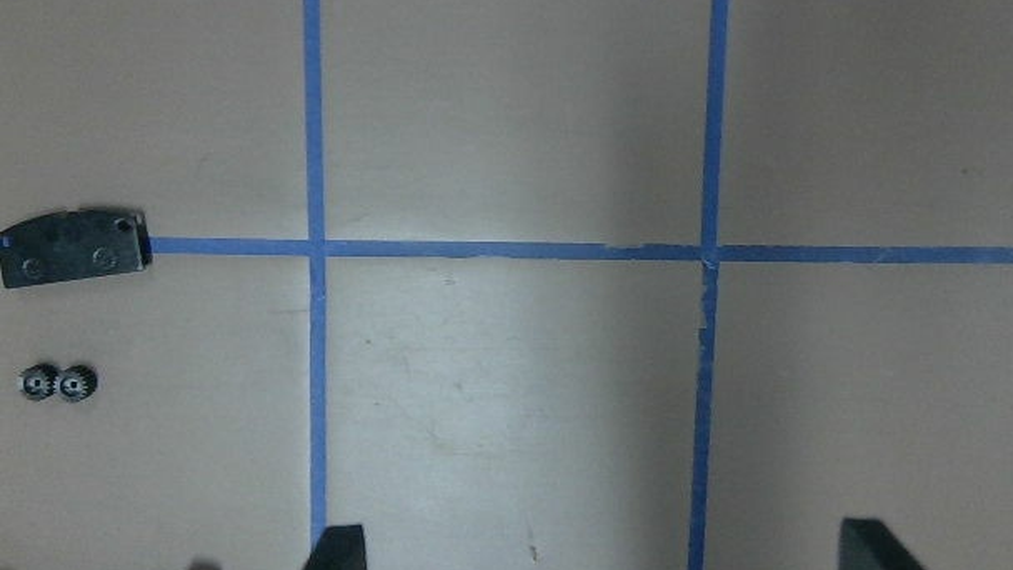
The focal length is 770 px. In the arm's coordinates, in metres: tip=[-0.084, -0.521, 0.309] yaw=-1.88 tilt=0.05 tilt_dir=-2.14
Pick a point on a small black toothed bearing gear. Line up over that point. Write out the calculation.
Small black toothed bearing gear: pixel (39, 379)
Where the gripper would land: (534, 295)
Gap right in the picture ≈ -0.294 m
Gap up in the picture ≈ -0.045 m
Picture right, in the arm's axes = (cos(yaw), sin(yaw)) = (cos(-1.88), sin(-1.88)) = (-0.304, -0.953)
Picture up, in the arm's axes = (-sin(yaw), cos(yaw)) = (0.953, -0.304)
Move = gap right × picture right + gap up × picture up = -0.294 × (-0.304, -0.953) + (-0.045) × (0.953, -0.304) = (0.046, 0.294) m
Goal = tip + move = (-0.084, -0.521) + (0.046, 0.294) = (-0.038, -0.227) m
Distance to move = √(0.046² + 0.294²) = 0.298 m
Lined up before moving (within 0.02 m)? 0.298 ≥ 0.02, so no
